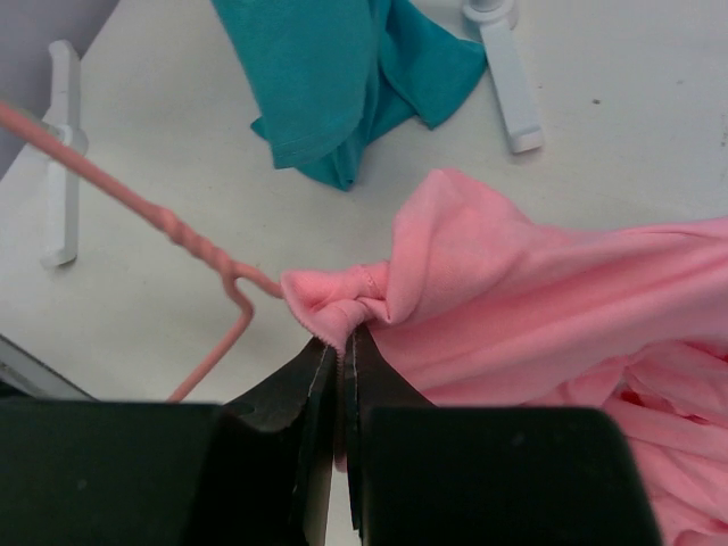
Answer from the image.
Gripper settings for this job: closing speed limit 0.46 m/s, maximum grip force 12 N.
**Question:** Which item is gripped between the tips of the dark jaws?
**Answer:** A bunched piece of pink fabric is gripped between the jaw tips.

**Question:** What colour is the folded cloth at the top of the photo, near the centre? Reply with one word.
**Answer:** Teal

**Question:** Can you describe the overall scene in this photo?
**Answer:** A dark two-fingered gripper at the bottom of the view is holding a bunched piece of pink fabric. Behind it is a pale surface with a teal cloth and white plastic bars, and a twisted pinkish cord or strap crosses the left side.

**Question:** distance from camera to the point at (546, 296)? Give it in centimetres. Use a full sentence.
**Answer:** From the viewpoint of this photo, the point at (546, 296) is 20.5 centimeters away.

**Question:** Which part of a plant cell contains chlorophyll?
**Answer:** Chlorophyll is found in the chloroplasts.

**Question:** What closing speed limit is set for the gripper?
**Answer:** The closing speed limit is 0.46 m/s.

